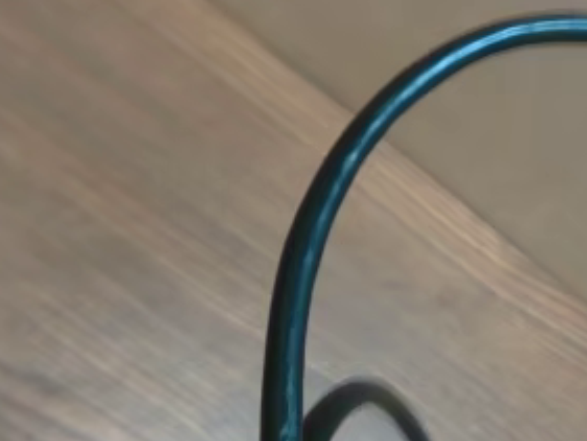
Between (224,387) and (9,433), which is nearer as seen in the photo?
(9,433)

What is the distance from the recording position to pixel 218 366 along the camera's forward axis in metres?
0.340

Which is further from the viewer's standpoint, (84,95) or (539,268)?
(539,268)

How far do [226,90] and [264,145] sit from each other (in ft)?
0.136

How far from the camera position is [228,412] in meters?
0.331

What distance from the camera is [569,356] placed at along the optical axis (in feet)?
1.441

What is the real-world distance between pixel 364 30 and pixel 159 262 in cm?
18.3

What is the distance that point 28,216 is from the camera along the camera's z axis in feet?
1.103

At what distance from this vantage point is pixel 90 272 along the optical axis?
0.336 m

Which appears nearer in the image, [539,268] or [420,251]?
[420,251]

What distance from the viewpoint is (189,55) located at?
1.390 feet

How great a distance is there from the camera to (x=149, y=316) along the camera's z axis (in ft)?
1.110

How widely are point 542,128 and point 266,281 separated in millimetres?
182

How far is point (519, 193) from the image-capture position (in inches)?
17.08

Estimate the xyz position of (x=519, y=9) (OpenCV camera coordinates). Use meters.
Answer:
(0.116, -0.108, 0.357)

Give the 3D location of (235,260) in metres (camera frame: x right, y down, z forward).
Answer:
(-0.032, 0.022, 0.372)

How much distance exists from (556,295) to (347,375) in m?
0.179

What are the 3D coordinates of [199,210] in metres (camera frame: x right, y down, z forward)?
(-0.052, -0.005, 0.377)

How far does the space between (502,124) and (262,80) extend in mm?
150

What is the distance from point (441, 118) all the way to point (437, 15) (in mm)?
66

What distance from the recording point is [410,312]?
1.325ft

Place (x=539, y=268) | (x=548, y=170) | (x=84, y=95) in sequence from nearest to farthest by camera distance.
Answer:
1. (x=84, y=95)
2. (x=548, y=170)
3. (x=539, y=268)

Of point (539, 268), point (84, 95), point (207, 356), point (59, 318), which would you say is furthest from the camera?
point (539, 268)
